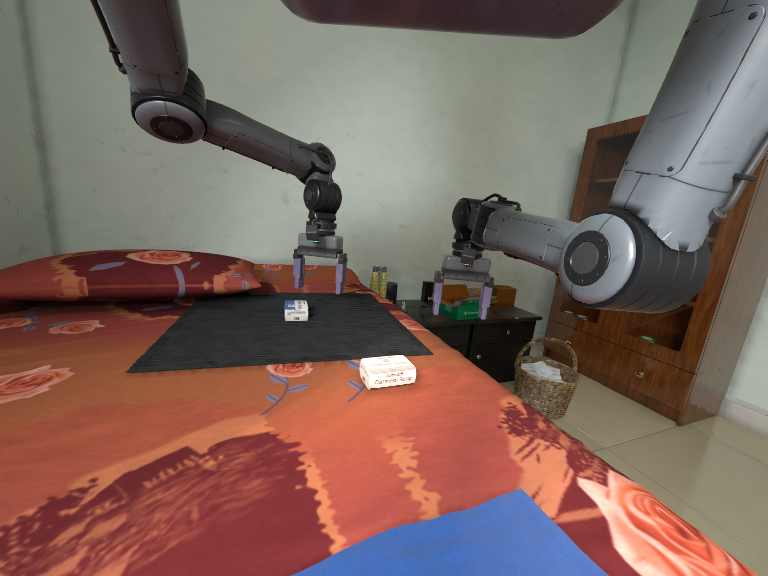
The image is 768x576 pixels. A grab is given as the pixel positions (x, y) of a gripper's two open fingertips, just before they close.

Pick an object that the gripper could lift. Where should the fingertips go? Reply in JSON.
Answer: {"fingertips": [[356, 368], [378, 392]]}

